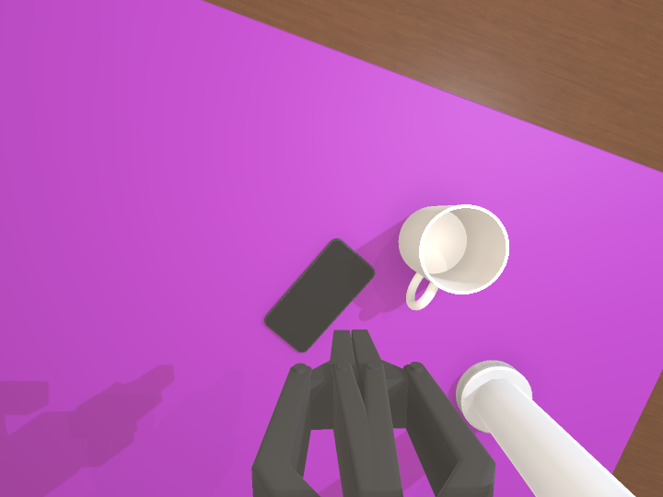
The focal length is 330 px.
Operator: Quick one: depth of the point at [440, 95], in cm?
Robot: 38.5cm
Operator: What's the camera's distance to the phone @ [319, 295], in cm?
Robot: 40.3cm
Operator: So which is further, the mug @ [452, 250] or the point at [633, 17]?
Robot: the point at [633, 17]
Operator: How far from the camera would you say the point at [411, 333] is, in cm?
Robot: 41.8cm
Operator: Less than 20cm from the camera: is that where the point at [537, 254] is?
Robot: no
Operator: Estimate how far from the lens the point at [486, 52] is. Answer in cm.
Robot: 127.6cm
